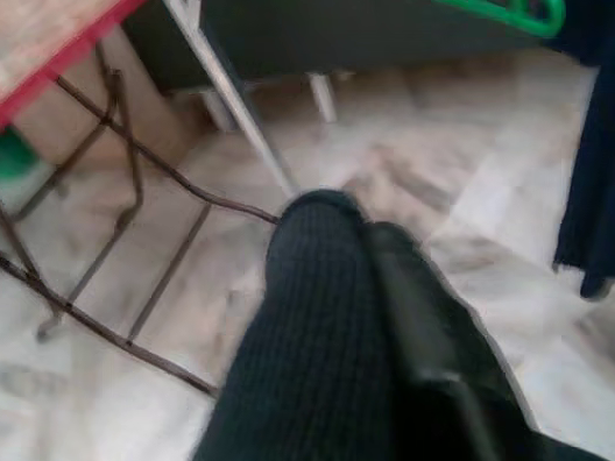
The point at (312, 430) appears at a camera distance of seventy-two millimetres.
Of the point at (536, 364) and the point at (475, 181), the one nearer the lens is the point at (536, 364).
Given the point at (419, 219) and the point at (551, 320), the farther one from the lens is the point at (419, 219).
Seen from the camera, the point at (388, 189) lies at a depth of one thousand two hundred thirty-three millimetres.
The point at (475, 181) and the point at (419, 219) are one hundred seventy-one millimetres apart.
